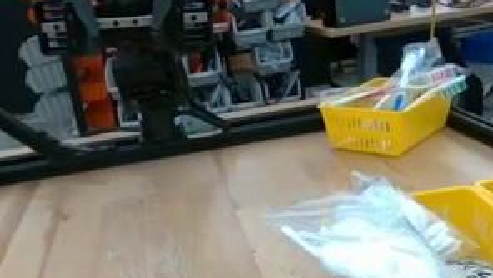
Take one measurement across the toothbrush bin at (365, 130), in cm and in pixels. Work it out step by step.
True size ≈ 14.9 cm
Opposite edges: (326, 127), (444, 124)
Size in pixels = √((444 - 326)² + (127 - 124)²) = 118 px
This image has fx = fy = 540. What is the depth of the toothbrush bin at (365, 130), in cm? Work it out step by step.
Distance from the camera = focal length · true size / size in pixels = 540 · 14.9 / 118 = 68.2 cm
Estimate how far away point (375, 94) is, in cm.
67.3
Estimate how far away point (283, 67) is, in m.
2.320
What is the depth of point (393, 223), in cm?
33.1
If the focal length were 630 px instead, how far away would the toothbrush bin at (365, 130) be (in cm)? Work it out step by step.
Distance from the camera = focal length · true size / size in pixels = 630 · 14.9 / 118 = 79.6 cm
